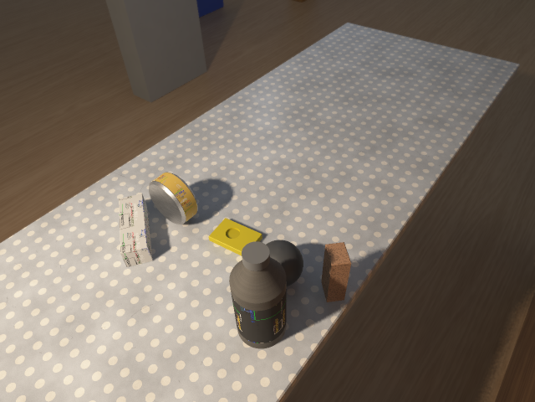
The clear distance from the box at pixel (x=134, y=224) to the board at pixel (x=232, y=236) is 9 cm.
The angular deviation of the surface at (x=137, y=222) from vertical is 90 degrees.
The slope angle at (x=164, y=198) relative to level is 90 degrees.
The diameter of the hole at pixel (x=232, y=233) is 2 cm.
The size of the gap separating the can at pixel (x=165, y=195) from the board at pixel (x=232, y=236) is 4 cm.
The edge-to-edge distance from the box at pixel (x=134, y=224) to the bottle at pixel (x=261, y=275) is 17 cm.
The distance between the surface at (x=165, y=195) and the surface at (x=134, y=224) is 7 cm.
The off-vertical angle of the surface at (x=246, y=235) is 90 degrees.
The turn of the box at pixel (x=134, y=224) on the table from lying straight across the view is 74 degrees.
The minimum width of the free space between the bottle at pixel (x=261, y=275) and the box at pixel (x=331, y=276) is 6 cm.
